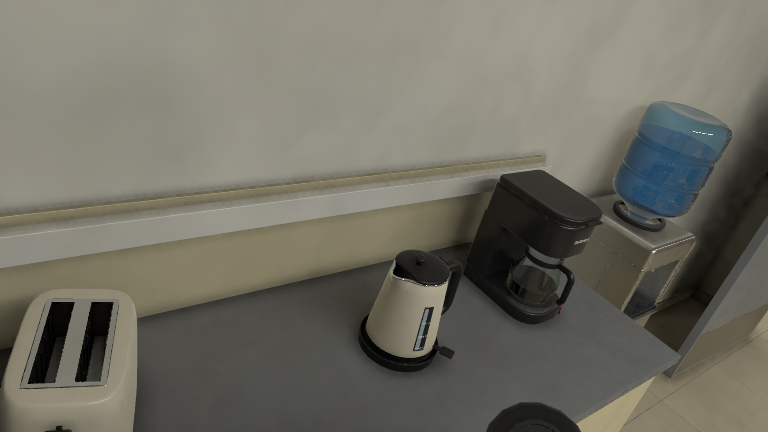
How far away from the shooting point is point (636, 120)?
201.7 centimetres

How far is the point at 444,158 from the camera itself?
1506 mm

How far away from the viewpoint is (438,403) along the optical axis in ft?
3.85

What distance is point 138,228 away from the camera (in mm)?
1034

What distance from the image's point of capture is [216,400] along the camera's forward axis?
1.05 metres

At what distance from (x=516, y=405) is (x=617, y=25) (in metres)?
1.35

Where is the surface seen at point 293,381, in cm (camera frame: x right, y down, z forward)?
(-17.8, 32.5, 113.3)

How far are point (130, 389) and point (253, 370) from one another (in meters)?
0.31

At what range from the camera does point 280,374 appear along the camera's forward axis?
1.14 meters

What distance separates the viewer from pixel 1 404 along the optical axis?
0.75m

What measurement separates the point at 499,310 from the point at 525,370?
21.0 cm

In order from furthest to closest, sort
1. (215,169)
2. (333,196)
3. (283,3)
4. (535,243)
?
(535,243) → (333,196) → (215,169) → (283,3)

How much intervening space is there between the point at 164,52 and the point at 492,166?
3.166 ft

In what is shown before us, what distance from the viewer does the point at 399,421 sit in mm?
1111

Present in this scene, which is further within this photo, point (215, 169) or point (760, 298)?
point (760, 298)

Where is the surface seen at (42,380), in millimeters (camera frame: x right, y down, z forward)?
(-508, 245, 859)

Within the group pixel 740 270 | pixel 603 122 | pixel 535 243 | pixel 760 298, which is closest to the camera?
pixel 535 243

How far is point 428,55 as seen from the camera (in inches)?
50.41

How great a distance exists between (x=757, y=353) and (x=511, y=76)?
2.81 m

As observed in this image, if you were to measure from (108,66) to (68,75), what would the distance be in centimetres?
5.8

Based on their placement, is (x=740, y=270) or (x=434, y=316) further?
(x=740, y=270)

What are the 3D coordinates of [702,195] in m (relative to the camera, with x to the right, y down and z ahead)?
(1.565, -0.101, 2.836)

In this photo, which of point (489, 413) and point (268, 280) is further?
point (268, 280)
